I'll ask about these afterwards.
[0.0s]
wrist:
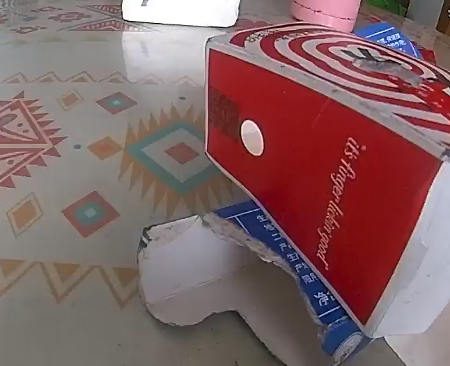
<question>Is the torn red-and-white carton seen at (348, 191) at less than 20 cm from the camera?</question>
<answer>yes</answer>
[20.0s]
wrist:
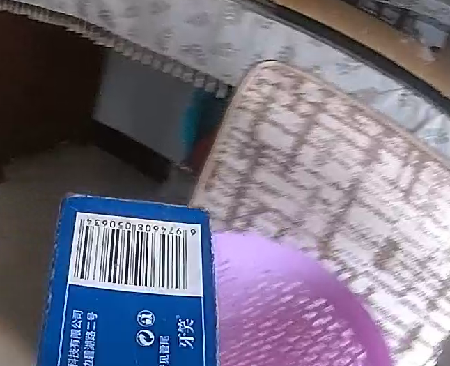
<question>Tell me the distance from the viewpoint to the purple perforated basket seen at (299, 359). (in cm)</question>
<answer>39.7 cm</answer>
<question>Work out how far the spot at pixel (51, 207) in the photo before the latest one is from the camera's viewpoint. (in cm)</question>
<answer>16.0 cm</answer>
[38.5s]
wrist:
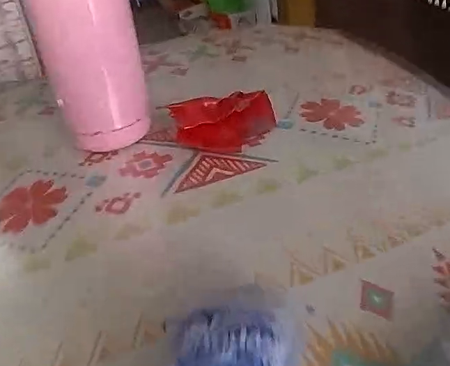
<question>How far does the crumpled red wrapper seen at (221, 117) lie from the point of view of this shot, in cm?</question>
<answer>31.4 cm</answer>
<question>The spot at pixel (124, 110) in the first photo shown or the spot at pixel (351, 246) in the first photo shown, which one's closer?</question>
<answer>the spot at pixel (351, 246) in the first photo shown</answer>
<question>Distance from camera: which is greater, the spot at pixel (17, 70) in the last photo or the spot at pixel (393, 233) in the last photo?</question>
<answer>the spot at pixel (17, 70) in the last photo</answer>
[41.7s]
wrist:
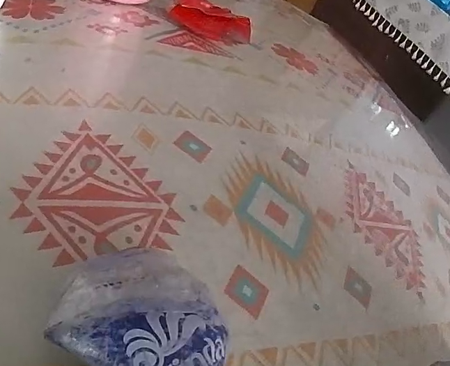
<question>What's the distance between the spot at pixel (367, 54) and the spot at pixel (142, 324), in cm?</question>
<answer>148.7 cm</answer>
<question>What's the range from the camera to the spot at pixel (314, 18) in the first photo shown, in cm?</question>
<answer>39.8 cm</answer>
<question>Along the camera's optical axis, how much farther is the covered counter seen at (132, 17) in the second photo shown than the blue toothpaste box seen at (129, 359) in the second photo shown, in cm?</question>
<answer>83.9 cm</answer>
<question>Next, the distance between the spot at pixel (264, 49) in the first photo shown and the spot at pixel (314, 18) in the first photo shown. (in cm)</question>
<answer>32.6 cm</answer>
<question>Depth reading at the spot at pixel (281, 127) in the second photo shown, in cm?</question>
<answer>53.0 cm</answer>
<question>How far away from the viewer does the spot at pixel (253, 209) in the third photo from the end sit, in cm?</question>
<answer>56.3 cm</answer>
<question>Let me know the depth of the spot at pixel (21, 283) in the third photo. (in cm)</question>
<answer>21.8 cm</answer>
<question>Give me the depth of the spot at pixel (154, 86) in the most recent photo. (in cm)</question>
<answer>26.4 cm</answer>
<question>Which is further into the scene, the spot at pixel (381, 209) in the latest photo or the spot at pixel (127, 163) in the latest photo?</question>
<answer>the spot at pixel (381, 209) in the latest photo</answer>
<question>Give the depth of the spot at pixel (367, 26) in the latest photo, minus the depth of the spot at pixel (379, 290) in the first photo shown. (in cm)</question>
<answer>129.8 cm</answer>
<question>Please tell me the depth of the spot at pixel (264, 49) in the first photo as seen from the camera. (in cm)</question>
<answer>11.0 cm</answer>
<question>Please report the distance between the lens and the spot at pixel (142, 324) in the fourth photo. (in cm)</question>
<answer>10.2 cm</answer>
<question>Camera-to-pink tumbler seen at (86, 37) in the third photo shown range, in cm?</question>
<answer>26.0 cm</answer>
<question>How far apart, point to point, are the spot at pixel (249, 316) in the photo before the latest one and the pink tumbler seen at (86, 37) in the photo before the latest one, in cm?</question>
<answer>20.2 cm</answer>
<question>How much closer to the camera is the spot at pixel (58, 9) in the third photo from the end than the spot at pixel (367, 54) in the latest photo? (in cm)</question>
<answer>38.0 cm</answer>
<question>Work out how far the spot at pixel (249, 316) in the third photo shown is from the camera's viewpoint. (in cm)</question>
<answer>16.3 cm</answer>
